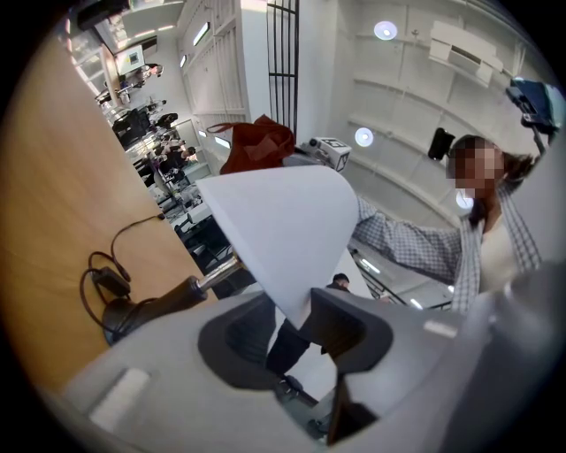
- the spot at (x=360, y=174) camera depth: 439.2 centimetres
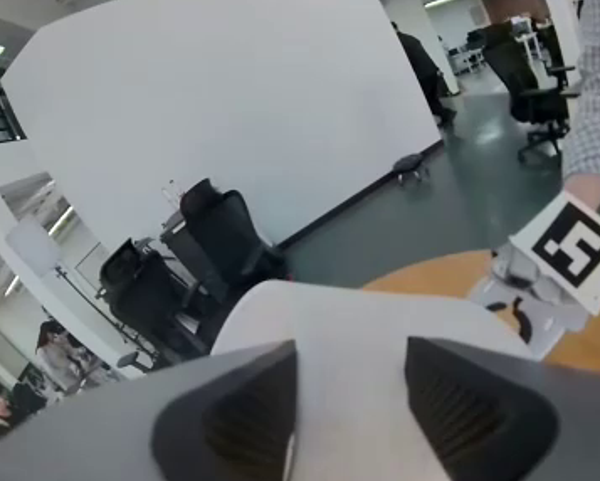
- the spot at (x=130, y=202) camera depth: 220.3 centimetres
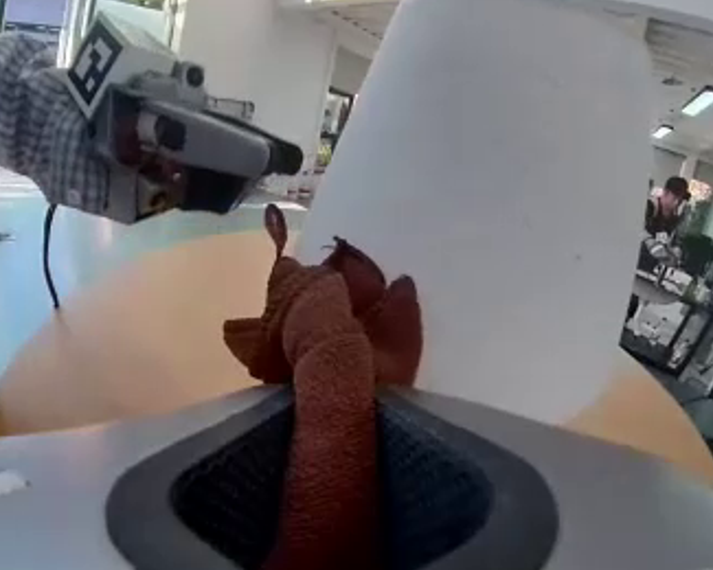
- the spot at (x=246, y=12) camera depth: 272.6 centimetres
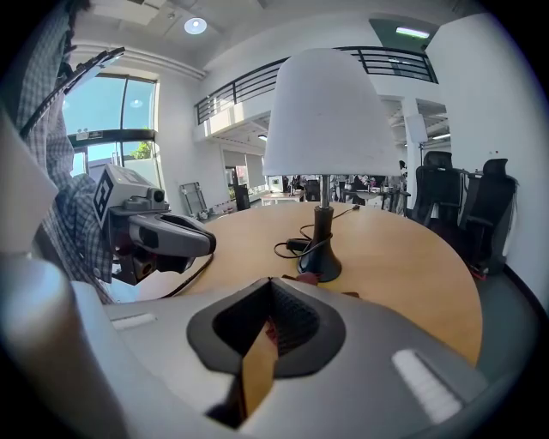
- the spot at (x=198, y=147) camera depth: 327.6 centimetres
